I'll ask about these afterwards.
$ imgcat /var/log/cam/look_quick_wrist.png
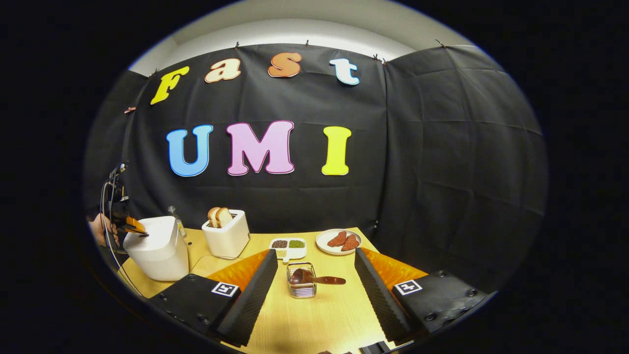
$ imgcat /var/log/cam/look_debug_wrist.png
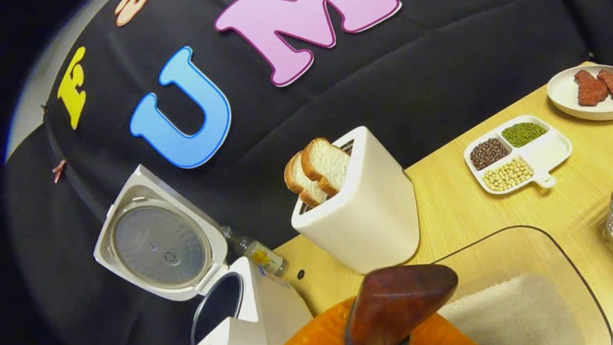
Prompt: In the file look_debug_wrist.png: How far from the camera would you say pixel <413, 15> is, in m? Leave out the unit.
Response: 0.422

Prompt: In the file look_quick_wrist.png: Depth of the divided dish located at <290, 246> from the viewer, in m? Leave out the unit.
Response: 0.617

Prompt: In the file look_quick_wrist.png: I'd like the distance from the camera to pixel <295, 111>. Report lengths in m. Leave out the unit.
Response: 0.781

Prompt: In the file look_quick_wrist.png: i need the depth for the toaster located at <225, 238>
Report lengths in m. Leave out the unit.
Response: 0.474

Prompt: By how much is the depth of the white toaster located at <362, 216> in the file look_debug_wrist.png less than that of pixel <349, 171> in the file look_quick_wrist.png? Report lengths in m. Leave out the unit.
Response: 0.604

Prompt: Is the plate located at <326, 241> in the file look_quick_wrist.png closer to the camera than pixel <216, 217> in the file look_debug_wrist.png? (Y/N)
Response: Y

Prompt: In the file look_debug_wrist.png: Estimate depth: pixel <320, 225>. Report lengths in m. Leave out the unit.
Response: 0.320

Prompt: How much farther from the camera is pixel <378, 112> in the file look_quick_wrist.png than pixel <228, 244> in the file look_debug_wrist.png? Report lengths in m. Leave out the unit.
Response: 0.349

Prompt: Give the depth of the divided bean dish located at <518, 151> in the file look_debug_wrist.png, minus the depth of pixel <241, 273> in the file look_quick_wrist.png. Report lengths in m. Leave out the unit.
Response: 0.197

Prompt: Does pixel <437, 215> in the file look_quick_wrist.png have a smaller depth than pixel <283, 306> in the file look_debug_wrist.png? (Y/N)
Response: N

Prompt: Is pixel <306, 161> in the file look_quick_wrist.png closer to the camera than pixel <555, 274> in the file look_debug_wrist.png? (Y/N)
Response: N

